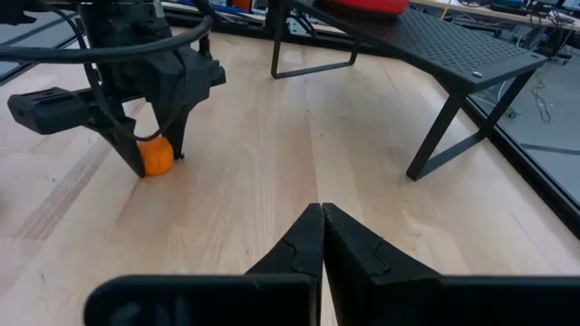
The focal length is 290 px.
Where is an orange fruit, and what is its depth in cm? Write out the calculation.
Position in the image: (156, 148)
Opposite edges: (153, 139), (162, 173)
Span in the image = √((162 − 153)² + (173 − 139)²) = 35 px
True span ≈ 3.6 cm
Distance from the camera = focal length × true span ÷ span in the image = 290 × 3.6 ÷ 35 = 29.8 cm
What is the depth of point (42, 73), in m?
0.43
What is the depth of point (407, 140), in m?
0.44
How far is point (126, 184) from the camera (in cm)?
29.5
